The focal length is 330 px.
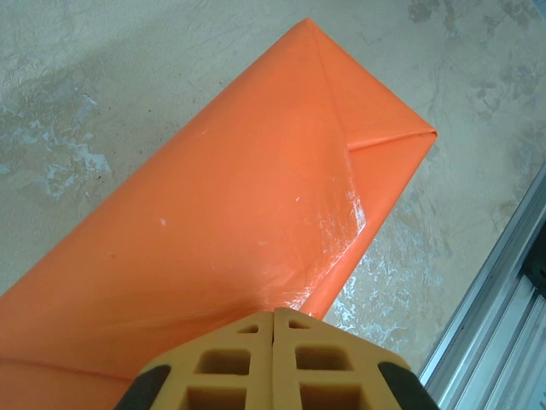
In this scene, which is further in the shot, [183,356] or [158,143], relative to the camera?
[158,143]

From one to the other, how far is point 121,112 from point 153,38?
0.07 metres

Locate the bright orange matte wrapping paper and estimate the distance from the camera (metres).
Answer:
(257, 196), 0.098 metres

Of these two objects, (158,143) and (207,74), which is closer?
(158,143)

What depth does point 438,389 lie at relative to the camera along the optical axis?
29.4cm

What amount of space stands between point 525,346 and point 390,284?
0.18 metres

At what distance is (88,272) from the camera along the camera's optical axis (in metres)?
0.08

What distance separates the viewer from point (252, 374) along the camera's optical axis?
0.199ft

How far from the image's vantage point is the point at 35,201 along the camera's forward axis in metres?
0.21

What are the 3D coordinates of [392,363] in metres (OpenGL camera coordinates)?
(0.023, -0.030, -0.063)

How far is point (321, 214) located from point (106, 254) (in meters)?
0.06

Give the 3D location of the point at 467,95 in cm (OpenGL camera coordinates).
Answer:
(22.5, 12.2, -37.4)

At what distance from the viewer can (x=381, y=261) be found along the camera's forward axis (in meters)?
0.29

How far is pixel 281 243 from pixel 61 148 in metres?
0.19

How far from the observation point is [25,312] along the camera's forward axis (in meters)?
0.08

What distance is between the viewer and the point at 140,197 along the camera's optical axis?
3.61 inches

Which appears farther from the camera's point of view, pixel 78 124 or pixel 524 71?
pixel 524 71

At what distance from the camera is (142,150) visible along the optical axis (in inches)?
9.33
